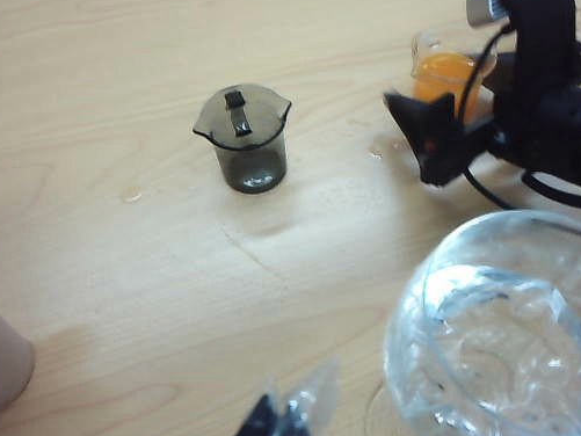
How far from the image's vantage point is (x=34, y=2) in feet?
1.754

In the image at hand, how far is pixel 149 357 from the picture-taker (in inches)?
13.64

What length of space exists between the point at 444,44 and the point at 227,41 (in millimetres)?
201

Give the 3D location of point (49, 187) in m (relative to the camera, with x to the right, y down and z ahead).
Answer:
(-0.184, -0.024, 0.420)

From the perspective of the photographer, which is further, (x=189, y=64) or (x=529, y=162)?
(x=189, y=64)

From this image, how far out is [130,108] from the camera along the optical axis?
0.457 m

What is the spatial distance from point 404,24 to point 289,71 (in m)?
0.123

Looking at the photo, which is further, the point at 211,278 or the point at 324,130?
the point at 324,130

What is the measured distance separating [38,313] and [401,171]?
27.6 cm

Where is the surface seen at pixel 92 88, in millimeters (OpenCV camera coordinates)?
(-171, -113, 470)

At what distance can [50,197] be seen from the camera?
1.361ft

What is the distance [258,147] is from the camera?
0.351m

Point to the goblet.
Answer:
(527, 357)

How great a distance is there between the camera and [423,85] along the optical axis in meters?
0.397

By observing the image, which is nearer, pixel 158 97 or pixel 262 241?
pixel 262 241

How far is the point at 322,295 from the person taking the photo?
359 mm

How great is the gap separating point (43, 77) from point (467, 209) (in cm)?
38.1

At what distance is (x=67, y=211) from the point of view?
0.408 m
